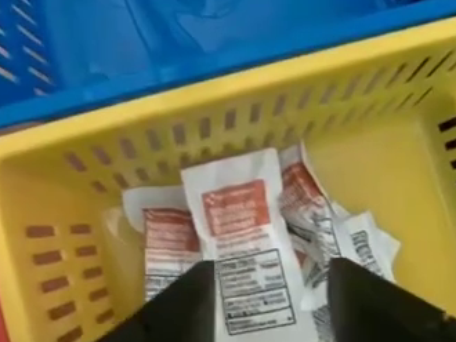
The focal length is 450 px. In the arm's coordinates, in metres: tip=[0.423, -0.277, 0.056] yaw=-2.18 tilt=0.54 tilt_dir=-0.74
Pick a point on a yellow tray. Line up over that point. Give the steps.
Yellow tray: at (444, 112)
Where the gripper would land: (253, 275)
Error right in the image ≈ 0.067 m
Error up in the image ≈ 0.056 m
Image right, in the arm's axes = (cos(yaw), sin(yaw)) = (cos(-2.18), sin(-2.18)) = (-0.572, -0.820)
Image up, in the arm's axes = (-sin(yaw), cos(yaw)) = (0.820, -0.572)
Move = error right × image right + error up × image up = 0.067 × (-0.572, -0.820) + 0.056 × (0.820, -0.572) = (0.008, -0.087) m
Goal = tip + move = (0.423, -0.277) + (0.008, -0.087) = (0.431, -0.364) m
Length of the move = √(0.008² + (-0.087)²) = 0.087 m
Lined up already (within 0.02 m)? 0.087 ≥ 0.02, so no
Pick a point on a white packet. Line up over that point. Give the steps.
White packet: at (232, 185)
Where the gripper would land: (253, 275)
Error right in the image ≈ -0.006 m
Error up in the image ≈ 0.028 m
Image right, in the arm's axes = (cos(yaw), sin(yaw)) = (cos(-2.18), sin(-2.18)) = (-0.572, -0.820)
Image up, in the arm's axes = (-sin(yaw), cos(yaw)) = (0.820, -0.572)
Move = error right × image right + error up × image up = -0.006 × (-0.572, -0.820) + 0.028 × (0.820, -0.572) = (0.026, -0.011) m
Goal = tip + move = (0.423, -0.277) + (0.026, -0.011) = (0.449, -0.288) m
Length of the move = √(0.026² + (-0.011)²) = 0.028 m
Lined up already (within 0.02 m)? 0.028 ≥ 0.02, so no
